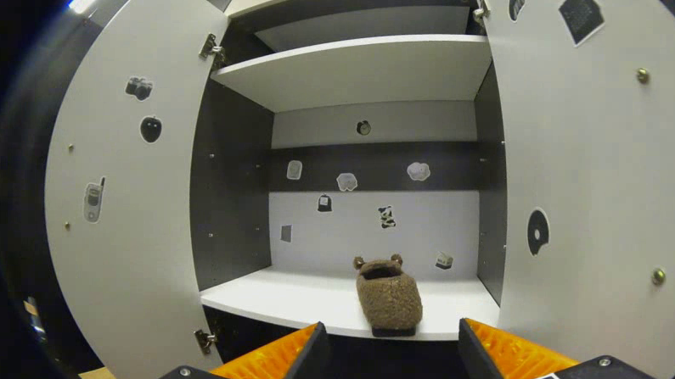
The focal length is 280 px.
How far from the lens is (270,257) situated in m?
0.660

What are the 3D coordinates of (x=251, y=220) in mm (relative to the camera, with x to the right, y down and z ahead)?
(-198, 79, 598)

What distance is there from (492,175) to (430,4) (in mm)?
406

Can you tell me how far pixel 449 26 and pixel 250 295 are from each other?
73.2 cm

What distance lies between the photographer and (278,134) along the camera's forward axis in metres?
0.676

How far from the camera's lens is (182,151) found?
394 millimetres

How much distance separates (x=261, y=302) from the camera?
0.398 metres

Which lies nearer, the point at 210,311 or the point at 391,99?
the point at 210,311

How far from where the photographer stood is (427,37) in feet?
1.120

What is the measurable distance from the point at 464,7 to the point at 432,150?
1.223 feet

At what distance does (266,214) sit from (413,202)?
35.6 cm

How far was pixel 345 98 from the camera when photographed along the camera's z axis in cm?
59.3

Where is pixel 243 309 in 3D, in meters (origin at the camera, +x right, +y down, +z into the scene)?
(-0.154, 0.204, 0.366)

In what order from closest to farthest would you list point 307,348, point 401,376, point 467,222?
1. point 307,348
2. point 401,376
3. point 467,222

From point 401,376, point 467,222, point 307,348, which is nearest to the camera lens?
point 307,348

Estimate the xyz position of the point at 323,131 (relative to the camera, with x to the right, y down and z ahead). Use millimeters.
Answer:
(-38, -158, 645)

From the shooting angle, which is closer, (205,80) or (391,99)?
(205,80)

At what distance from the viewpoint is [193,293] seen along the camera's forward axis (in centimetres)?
38.9

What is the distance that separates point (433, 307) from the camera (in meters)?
0.347

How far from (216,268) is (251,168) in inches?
10.27

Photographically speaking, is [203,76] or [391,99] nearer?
[203,76]

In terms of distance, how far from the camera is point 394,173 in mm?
593

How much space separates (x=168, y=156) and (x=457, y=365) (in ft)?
2.203
